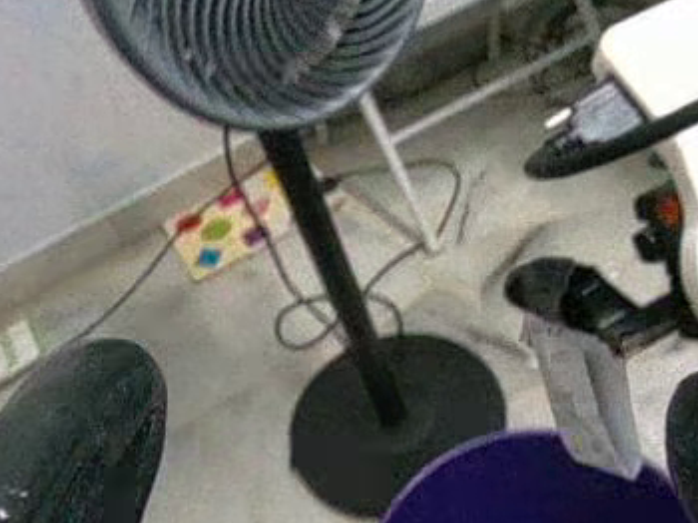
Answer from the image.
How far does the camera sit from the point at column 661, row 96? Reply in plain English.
Roughly 254 mm.

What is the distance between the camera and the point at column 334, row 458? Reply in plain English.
Maybe 1020 mm.

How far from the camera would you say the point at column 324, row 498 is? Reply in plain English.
Looks like 988 mm.

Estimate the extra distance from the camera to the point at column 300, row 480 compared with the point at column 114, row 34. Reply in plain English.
About 473 mm.

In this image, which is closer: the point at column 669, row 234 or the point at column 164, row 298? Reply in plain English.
The point at column 669, row 234, I think.

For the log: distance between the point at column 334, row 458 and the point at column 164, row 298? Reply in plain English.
Somewhere around 458 mm.

